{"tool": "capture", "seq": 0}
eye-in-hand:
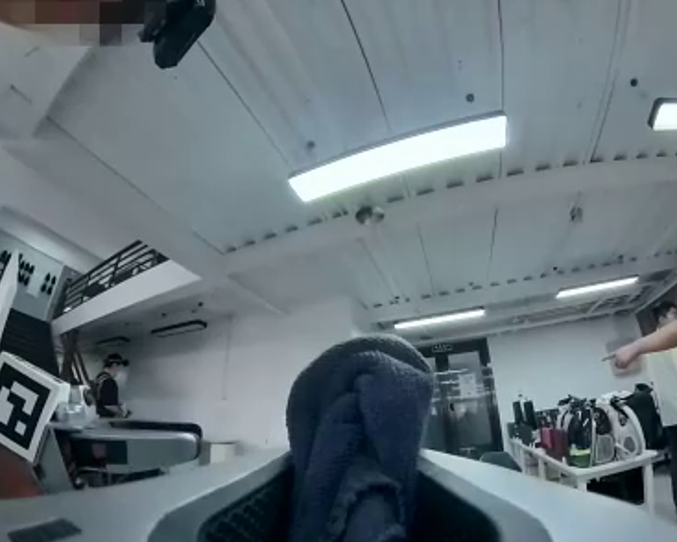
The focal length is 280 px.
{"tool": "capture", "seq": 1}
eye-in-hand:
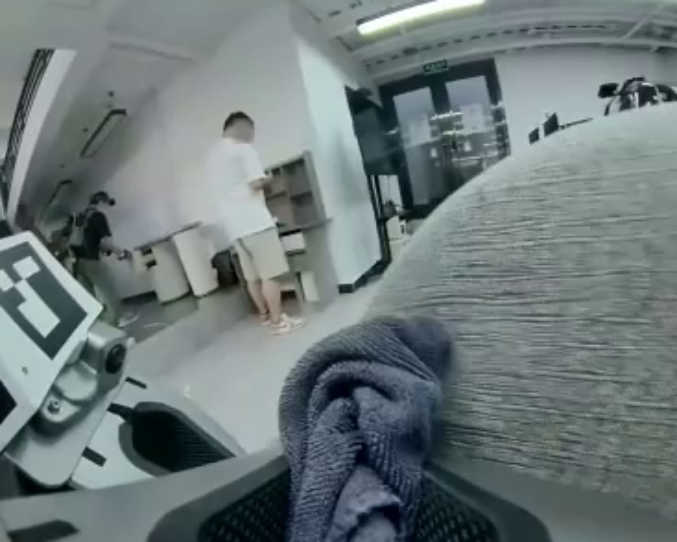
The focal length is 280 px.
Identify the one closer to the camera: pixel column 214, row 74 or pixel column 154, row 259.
pixel column 214, row 74
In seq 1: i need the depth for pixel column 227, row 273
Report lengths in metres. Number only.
3.03
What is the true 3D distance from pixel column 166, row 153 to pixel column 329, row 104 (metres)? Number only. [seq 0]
1.17
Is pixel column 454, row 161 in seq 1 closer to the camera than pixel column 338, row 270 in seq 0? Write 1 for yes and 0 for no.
0
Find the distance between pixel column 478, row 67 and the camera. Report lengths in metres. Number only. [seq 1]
3.59
